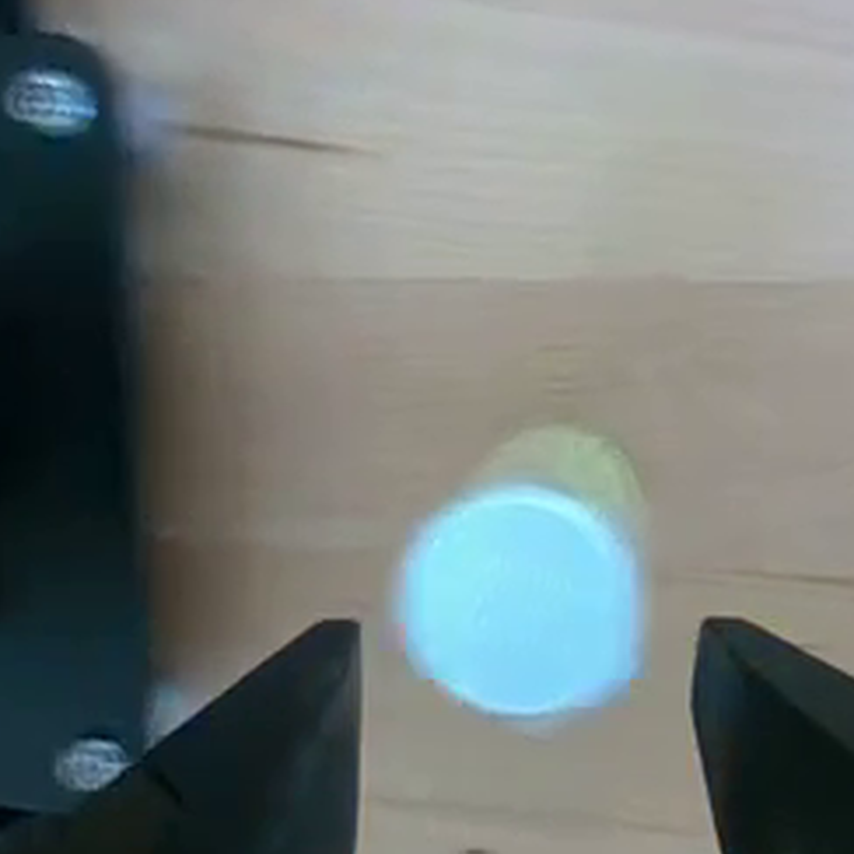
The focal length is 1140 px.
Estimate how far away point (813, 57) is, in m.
0.170
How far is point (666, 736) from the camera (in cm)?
19.8
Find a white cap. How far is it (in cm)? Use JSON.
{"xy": [519, 572], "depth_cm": 12.9}
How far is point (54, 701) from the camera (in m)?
0.193
